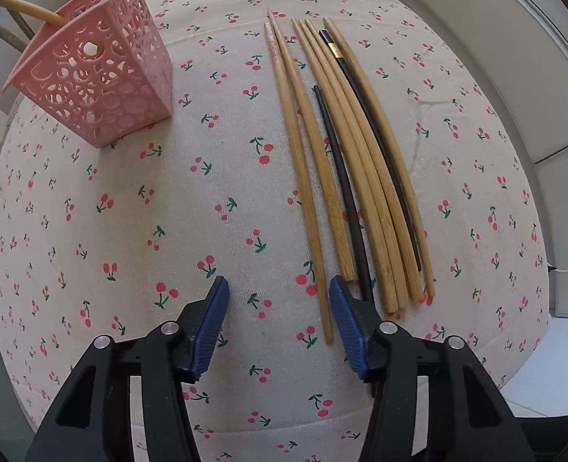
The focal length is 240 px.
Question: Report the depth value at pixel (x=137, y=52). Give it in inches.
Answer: 3.1

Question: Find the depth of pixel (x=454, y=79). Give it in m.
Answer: 0.152

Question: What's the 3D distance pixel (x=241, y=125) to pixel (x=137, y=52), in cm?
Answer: 7.9

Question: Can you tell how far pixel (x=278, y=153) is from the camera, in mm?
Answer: 133

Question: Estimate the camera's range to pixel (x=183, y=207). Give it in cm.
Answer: 12.7

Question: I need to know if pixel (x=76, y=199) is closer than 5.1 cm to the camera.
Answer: No

